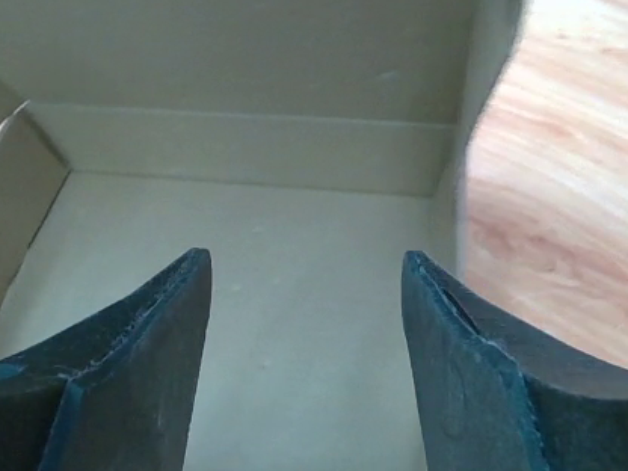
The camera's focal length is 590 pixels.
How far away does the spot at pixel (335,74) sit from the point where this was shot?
26.2 cm
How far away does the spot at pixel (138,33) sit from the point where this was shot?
25.4 cm
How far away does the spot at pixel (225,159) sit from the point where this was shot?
34.7 cm
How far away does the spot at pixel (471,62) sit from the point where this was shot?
23.2 cm
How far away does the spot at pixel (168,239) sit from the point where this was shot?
35.4 cm
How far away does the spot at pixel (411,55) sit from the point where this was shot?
24.2 cm
